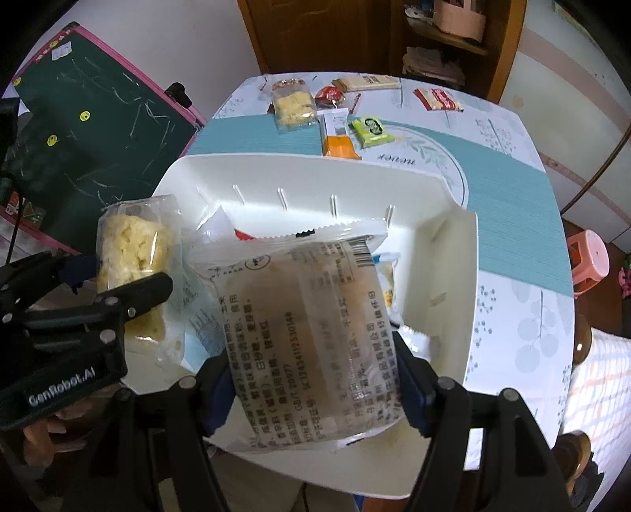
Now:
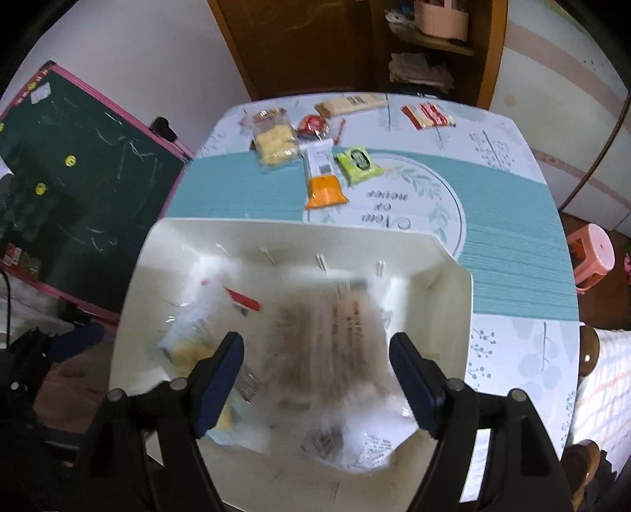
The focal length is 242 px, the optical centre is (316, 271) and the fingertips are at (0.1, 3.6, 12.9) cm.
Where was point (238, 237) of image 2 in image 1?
[254, 175]
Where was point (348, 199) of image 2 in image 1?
[360, 158]
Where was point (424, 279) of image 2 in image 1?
[429, 230]
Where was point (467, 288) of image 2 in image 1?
[473, 234]
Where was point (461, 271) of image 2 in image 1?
[467, 216]
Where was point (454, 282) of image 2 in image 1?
[459, 228]
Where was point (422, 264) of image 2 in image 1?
[429, 211]
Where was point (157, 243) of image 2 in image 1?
[172, 182]
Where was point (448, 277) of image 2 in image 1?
[454, 223]
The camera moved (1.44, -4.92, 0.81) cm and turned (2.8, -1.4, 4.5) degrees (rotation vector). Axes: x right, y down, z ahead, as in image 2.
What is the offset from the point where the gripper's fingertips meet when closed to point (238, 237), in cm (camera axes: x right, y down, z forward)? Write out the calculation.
Same point in image 1: (254, 175)
Lens distortion: too large to triangulate
Depth by eye ≈ 22.8 cm
Right of the camera ≈ -7.7 cm
Down from the camera ≈ -3.4 cm
Offset = (right, down, depth) − fingertips = (-7.7, -3.4, 22.8) − (0.1, 3.6, 12.9) = (-7.8, -7.0, 9.9) cm
Would closing now pinch that exact spot? no
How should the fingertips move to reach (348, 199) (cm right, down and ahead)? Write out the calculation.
Same point in image 1: (360, 158)
Lens distortion: too large to triangulate
Depth by eye ≈ 28.0 cm
Right of the camera ≈ 3.9 cm
Down from the camera ≈ -8.6 cm
Offset = (right, down, depth) − fingertips = (3.9, -8.6, 28.0) − (0.1, 3.6, 12.9) = (3.8, -12.2, 15.1) cm
Would closing now pinch that exact spot? no
